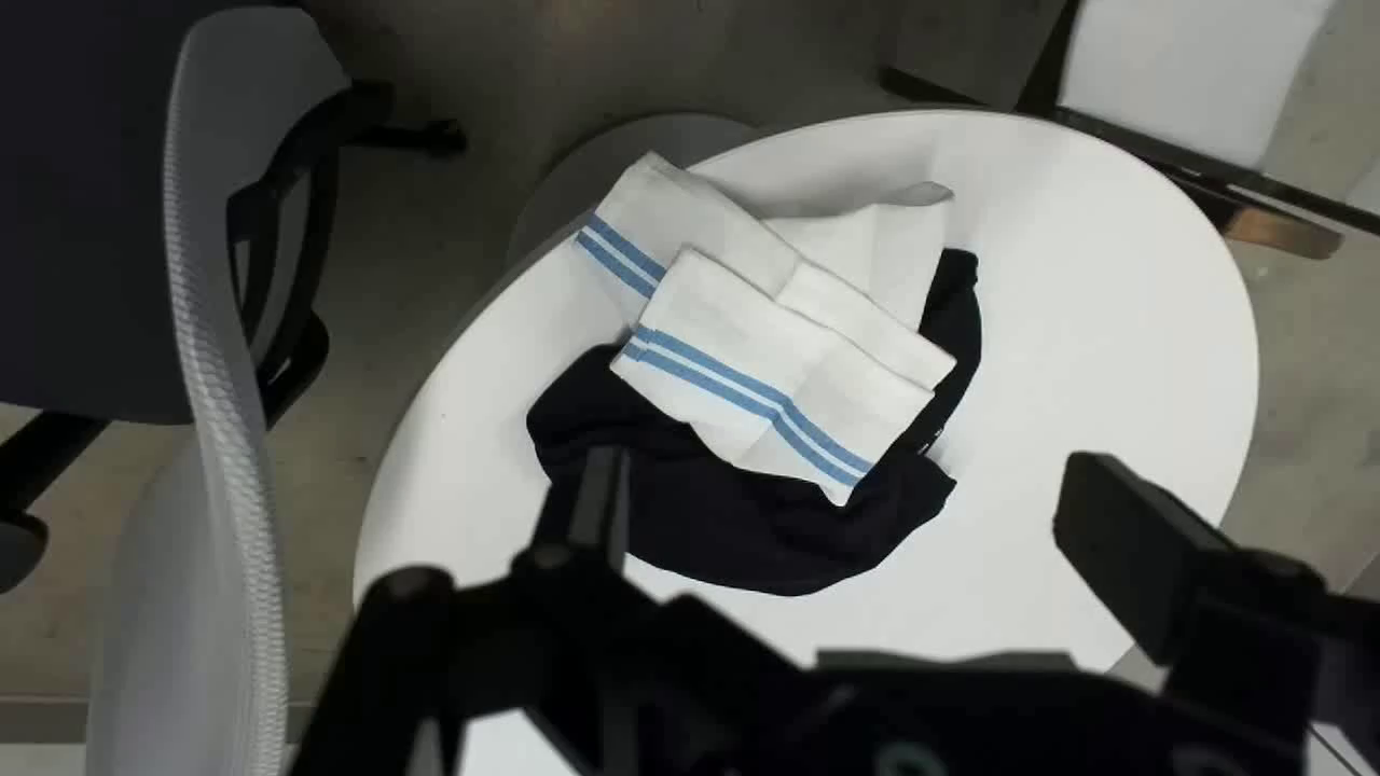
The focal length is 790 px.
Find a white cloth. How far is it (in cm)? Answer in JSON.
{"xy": [798, 407], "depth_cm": 58.3}
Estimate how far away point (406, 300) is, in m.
1.380
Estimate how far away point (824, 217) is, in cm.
55.5
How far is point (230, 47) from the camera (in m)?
0.560
